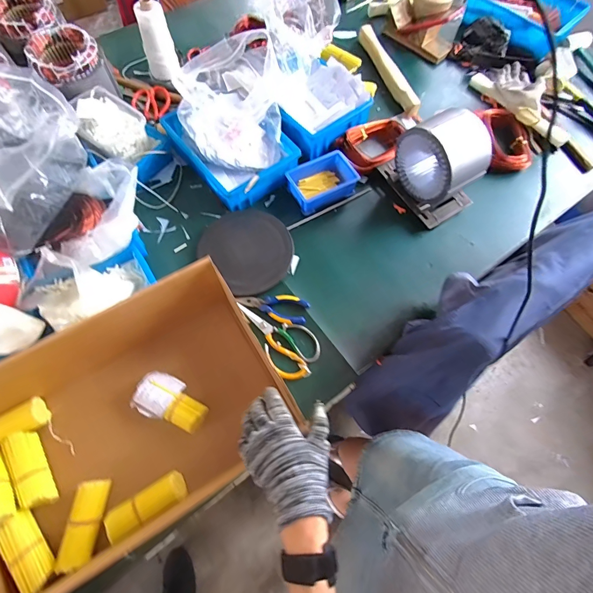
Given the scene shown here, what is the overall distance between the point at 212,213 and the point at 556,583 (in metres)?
0.762

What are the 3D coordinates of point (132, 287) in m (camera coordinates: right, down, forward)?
(-0.315, -0.017, 0.669)

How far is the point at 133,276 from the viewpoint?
2.186ft

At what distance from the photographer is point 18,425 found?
58.0cm

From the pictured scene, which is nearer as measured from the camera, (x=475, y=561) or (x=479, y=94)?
(x=475, y=561)

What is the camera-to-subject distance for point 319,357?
665 millimetres

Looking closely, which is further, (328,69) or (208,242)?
(328,69)

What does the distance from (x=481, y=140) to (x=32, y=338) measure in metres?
0.889

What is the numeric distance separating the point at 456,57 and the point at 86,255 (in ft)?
3.518

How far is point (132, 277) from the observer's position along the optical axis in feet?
2.185

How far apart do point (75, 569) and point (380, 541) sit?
0.448 meters

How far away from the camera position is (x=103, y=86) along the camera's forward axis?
765 millimetres

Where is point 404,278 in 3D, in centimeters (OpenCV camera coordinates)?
(23.7, -4.0, 76.5)

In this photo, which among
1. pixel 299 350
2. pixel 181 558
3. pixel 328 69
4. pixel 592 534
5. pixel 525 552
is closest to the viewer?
pixel 592 534

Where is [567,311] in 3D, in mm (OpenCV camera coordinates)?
(1247, 68, 1599)

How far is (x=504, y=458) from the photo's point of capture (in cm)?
135.4

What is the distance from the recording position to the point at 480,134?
2.213ft

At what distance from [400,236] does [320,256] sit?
194 mm

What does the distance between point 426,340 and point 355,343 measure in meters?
0.142

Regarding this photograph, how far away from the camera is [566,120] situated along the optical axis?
3.212 feet

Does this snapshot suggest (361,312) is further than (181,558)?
No

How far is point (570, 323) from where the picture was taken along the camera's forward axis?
1608mm

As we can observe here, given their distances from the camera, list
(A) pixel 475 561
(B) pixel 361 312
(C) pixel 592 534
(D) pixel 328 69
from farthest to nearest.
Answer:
1. (D) pixel 328 69
2. (B) pixel 361 312
3. (A) pixel 475 561
4. (C) pixel 592 534
